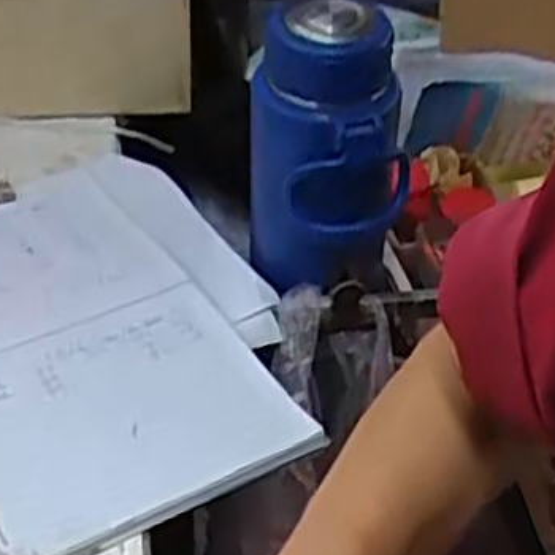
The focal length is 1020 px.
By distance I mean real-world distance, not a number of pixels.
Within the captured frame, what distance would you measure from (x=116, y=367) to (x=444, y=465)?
0.301m

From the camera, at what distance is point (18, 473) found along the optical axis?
0.562 m

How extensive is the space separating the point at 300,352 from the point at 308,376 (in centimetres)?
1.8

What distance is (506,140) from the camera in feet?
2.849

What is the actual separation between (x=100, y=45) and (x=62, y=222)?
0.540ft

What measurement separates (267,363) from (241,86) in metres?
0.566

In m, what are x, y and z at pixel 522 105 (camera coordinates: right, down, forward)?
(0.202, -0.142, 0.840)

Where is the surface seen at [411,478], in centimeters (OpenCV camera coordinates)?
(4.9, 7.4, 37.3)

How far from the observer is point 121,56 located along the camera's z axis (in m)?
0.861

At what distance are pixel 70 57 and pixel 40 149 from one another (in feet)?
0.253

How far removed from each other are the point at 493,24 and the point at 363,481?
2.110ft

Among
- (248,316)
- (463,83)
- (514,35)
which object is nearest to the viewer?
(248,316)

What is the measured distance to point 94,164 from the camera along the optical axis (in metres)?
0.811

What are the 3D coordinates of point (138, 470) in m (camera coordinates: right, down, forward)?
(-0.078, 0.109, 0.576)

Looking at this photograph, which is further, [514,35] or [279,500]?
[514,35]

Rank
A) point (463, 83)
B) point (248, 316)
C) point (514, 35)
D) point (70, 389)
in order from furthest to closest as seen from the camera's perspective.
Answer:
point (514, 35) → point (463, 83) → point (248, 316) → point (70, 389)

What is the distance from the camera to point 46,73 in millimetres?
807

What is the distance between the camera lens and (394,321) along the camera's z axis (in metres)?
0.729

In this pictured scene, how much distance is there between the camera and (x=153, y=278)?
699 millimetres

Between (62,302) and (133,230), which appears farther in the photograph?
(133,230)

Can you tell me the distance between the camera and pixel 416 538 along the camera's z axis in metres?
0.374

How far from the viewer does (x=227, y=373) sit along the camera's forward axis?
652 millimetres
